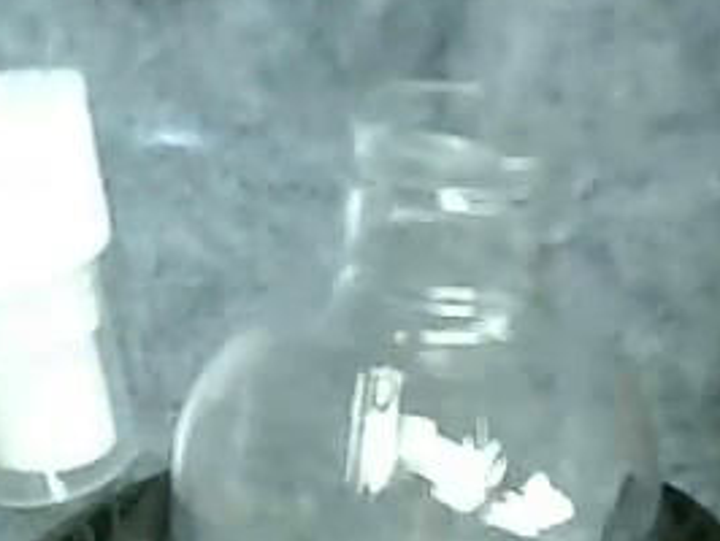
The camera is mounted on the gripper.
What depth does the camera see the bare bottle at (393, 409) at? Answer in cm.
approx. 10.6 centimetres
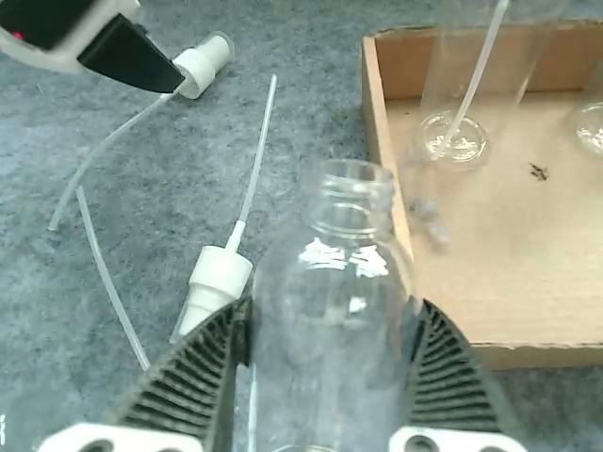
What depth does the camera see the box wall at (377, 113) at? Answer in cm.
approx. 18.2 centimetres
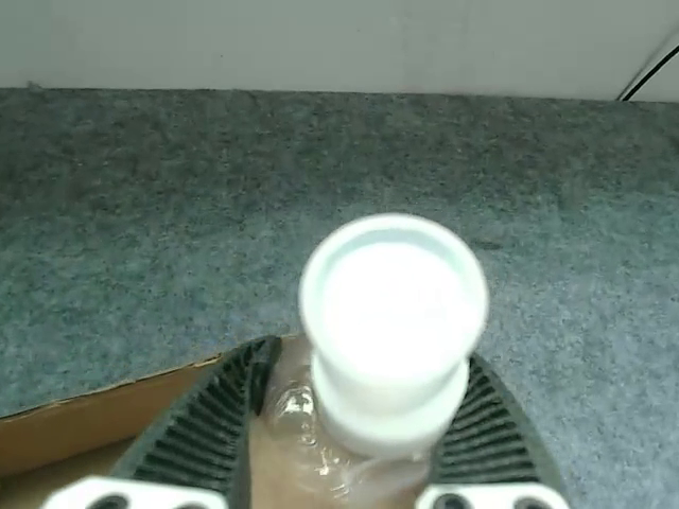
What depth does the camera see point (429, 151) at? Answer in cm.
approx. 30.8 centimetres
